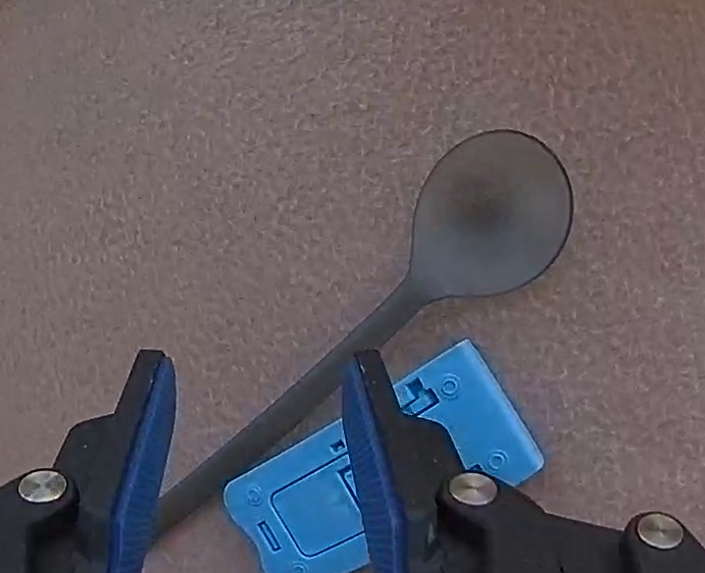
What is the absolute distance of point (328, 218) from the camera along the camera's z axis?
6.51 inches

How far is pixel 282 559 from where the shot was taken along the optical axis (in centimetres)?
15.6

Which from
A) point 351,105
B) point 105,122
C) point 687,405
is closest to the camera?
point 687,405

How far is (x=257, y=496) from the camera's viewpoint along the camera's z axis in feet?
0.522

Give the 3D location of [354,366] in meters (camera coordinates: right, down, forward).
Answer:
(0.001, 0.015, 0.116)

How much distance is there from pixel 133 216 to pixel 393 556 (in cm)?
13.9

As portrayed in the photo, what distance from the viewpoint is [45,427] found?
18.4 centimetres

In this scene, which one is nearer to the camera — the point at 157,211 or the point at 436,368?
the point at 436,368

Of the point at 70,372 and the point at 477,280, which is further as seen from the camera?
the point at 70,372

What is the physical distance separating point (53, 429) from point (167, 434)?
104 mm

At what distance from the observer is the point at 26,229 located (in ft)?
0.632

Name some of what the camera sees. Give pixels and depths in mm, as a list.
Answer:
- grey spoon (493, 227): 151 mm
- blue flat phone stand (305, 517): 155 mm

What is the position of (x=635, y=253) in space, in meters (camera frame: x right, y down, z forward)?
(0.069, -0.006, 0.144)

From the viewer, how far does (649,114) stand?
0.144 metres

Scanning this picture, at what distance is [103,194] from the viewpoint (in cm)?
18.5

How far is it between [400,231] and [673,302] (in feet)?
0.237

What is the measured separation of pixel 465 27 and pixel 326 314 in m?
0.085

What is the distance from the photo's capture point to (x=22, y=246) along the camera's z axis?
193 millimetres
